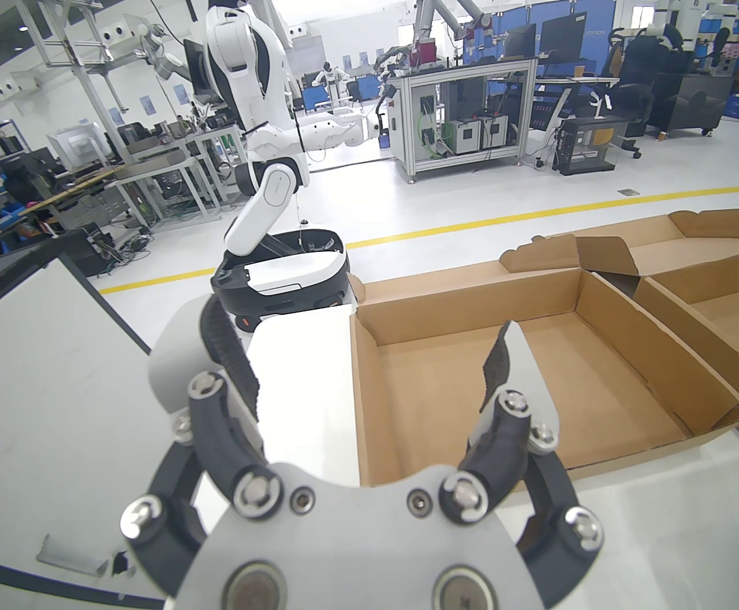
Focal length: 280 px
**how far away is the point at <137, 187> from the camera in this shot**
Approximately 330 centimeters

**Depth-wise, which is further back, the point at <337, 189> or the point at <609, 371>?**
The point at <337, 189>

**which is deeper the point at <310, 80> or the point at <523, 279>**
The point at <310, 80>

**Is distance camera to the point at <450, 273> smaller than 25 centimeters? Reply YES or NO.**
NO

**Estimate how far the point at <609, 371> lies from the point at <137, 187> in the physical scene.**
Approximately 458 centimeters

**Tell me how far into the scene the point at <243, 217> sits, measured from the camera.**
Approximately 127 centimeters

